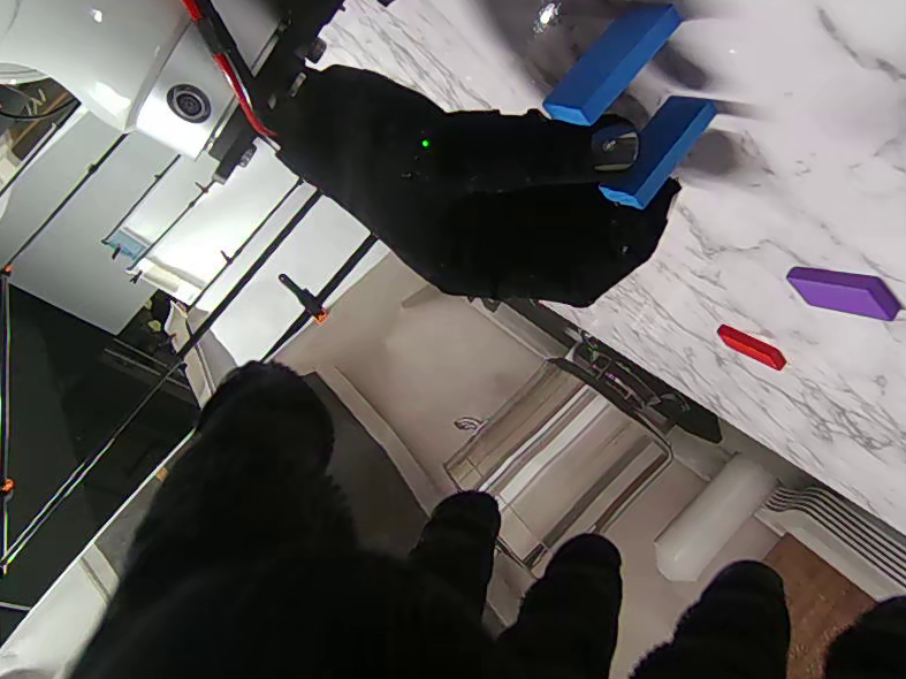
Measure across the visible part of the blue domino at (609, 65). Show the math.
True span: about 4.6 cm
Edges: (561, 120), (664, 5)
Span in the image = sqrt((664 - 561)^2 + (120 - 5)^2) = 154 px
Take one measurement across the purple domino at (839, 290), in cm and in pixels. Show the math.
True span: about 4.4 cm
Edges: (789, 280), (898, 302)
Span in the image = sqrt((898 - 789)^2 + (302 - 280)^2) = 111 px
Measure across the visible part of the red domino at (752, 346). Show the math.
True span: about 4.7 cm
Edges: (717, 330), (786, 363)
Span in the image = sqrt((786 - 717)^2 + (363 - 330)^2) = 76 px
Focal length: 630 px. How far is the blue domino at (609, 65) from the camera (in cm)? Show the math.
Distance = focal length * true span / span in the image = 630 * 4.6 / 154 = 18.8 cm
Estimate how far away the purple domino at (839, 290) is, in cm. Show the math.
Distance = focal length * true span / span in the image = 630 * 4.4 / 111 = 25.0 cm
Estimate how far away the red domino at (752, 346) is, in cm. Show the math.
Distance = focal length * true span / span in the image = 630 * 4.7 / 76 = 39.0 cm
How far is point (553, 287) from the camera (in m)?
0.253
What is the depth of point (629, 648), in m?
0.675
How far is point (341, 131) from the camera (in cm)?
22.3
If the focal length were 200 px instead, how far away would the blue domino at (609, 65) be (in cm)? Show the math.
Distance = focal length * true span / span in the image = 200 * 4.6 / 154 = 6.0 cm
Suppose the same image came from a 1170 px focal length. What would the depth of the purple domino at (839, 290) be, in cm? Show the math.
Distance = focal length * true span / span in the image = 1170 * 4.4 / 111 = 46.4 cm
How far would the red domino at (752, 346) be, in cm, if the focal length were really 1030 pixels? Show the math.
Distance = focal length * true span / span in the image = 1030 * 4.7 / 76 = 63.7 cm
